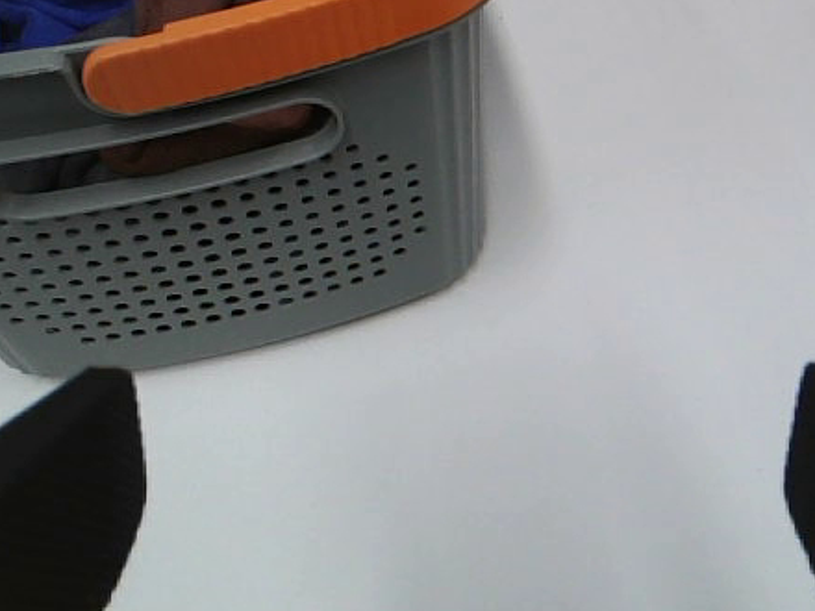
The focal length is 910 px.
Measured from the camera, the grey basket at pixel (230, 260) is 36 cm away.
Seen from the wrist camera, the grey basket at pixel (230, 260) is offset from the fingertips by 9 cm to the left.
